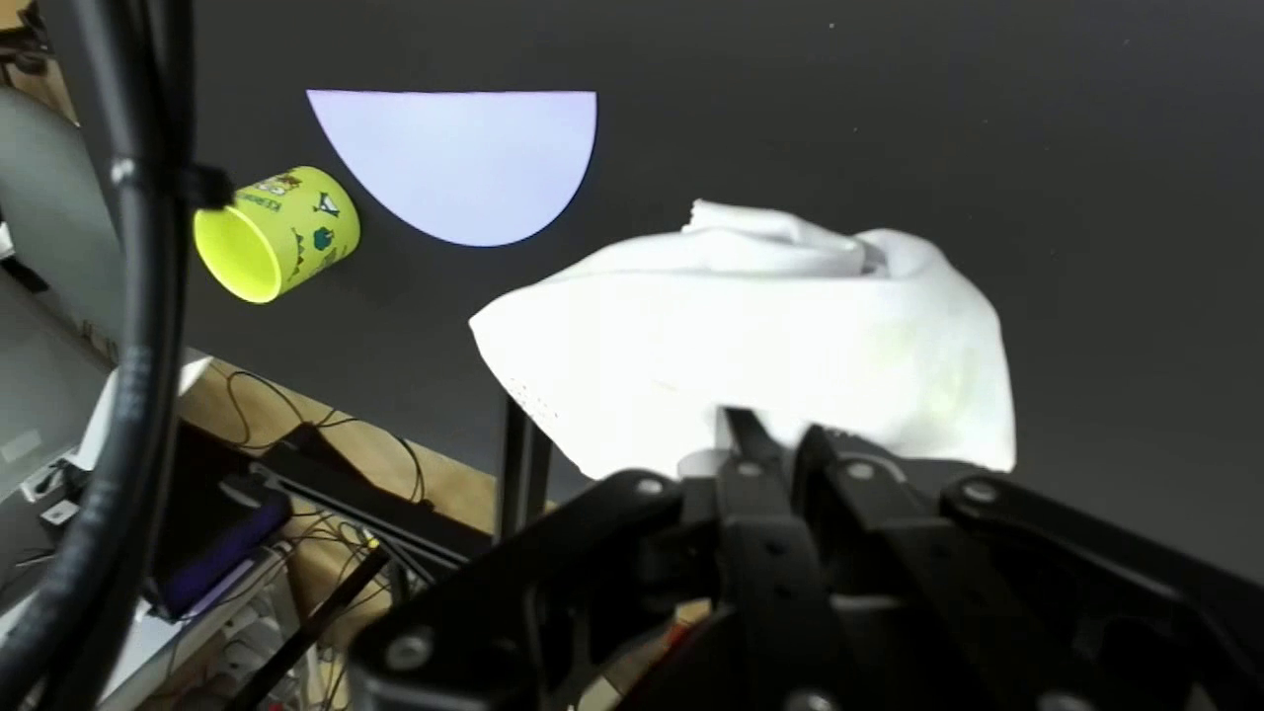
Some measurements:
Q: how big is the cup located at column 270, row 240 lengthwise
[cm]
A: 12.7 centimeters
Q: Which is the more distant of the cup located at column 270, row 240 and the white cloth located at column 796, row 322?
A: the cup
Q: Estimate how far the cup located at column 270, row 240 lies from the white cloth located at column 796, row 322 in the physical scene. [cm]
A: 52.0 centimeters
